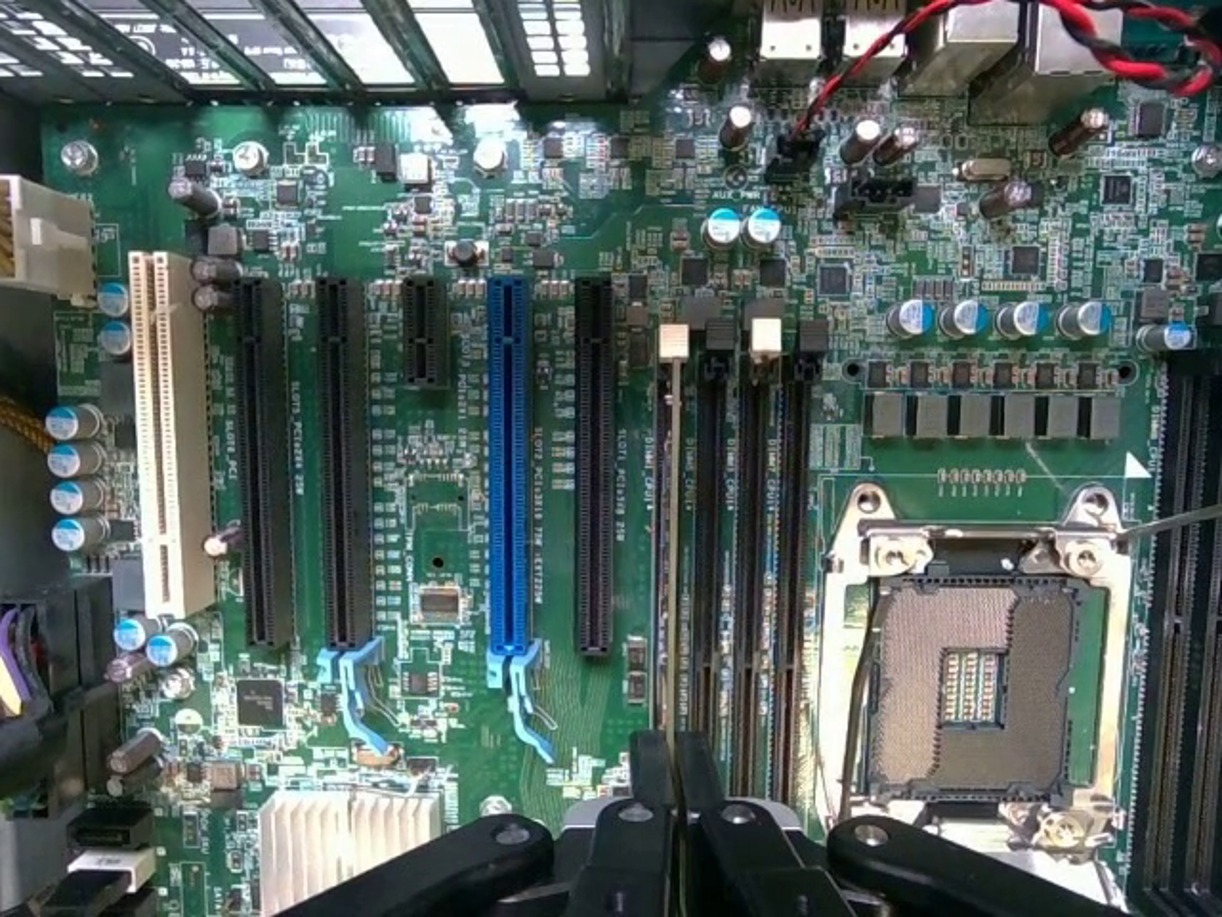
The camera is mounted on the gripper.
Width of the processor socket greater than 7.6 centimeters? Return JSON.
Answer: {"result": false}
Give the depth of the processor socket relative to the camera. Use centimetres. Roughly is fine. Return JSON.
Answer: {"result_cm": 19}
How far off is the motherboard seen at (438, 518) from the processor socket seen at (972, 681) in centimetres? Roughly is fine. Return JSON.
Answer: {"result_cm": 14}
